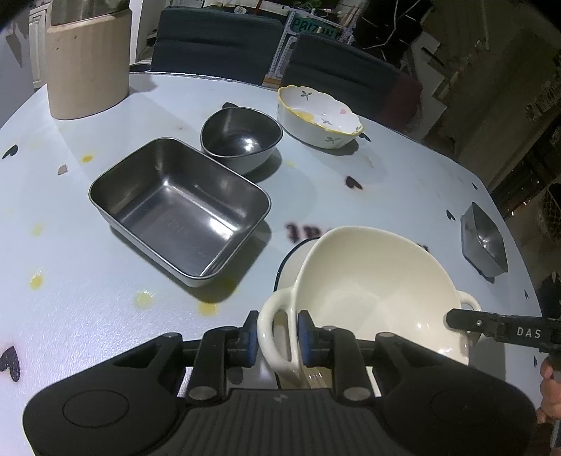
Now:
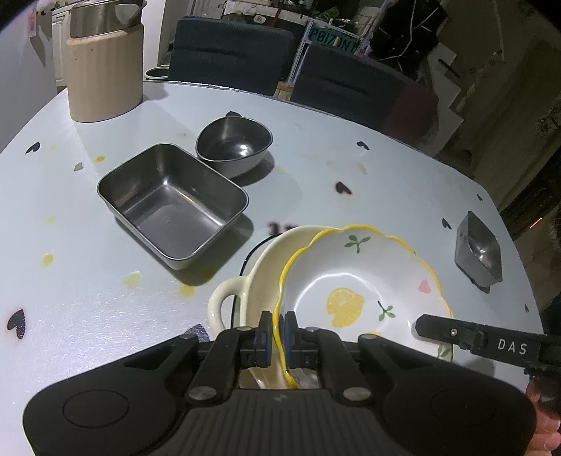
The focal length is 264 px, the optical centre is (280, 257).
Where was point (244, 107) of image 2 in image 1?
[241, 98]
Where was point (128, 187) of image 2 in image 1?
[124, 190]
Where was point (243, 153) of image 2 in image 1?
[248, 147]
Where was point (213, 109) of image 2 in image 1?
[207, 100]
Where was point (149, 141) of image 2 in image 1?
[144, 137]
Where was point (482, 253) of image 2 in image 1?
[485, 242]
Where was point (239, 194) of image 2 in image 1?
[258, 194]
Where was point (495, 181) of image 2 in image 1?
[479, 167]
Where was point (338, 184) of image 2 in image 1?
[348, 179]
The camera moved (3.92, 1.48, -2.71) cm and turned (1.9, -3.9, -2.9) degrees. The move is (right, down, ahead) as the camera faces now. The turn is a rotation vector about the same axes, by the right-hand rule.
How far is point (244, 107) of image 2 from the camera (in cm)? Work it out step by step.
In image 1: (241, 98)
Lens distortion: too large to triangulate
Estimated depth ≈ 42.7 cm
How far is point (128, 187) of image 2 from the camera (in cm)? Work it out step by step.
In image 1: (124, 190)
Lens distortion: too large to triangulate
Estimated depth ≈ 24.3 cm
